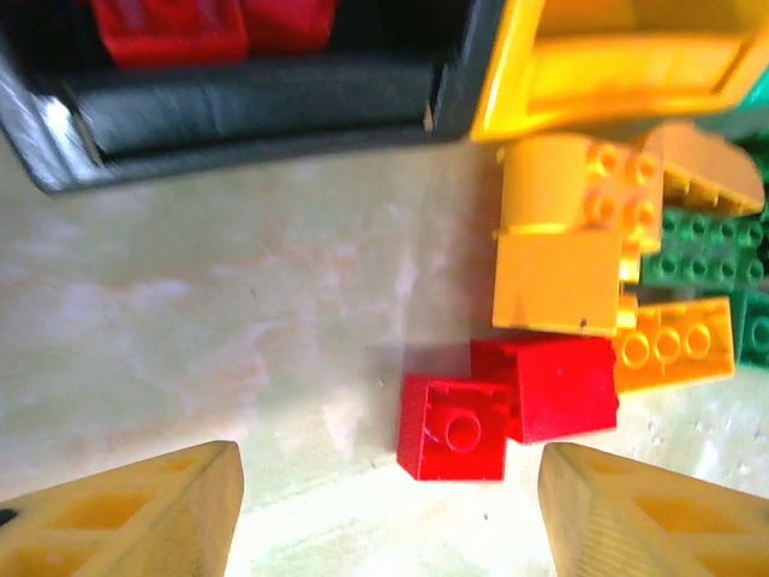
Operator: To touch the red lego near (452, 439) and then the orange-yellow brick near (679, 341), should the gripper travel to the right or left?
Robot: Right
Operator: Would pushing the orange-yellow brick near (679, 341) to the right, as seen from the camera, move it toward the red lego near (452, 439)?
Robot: No
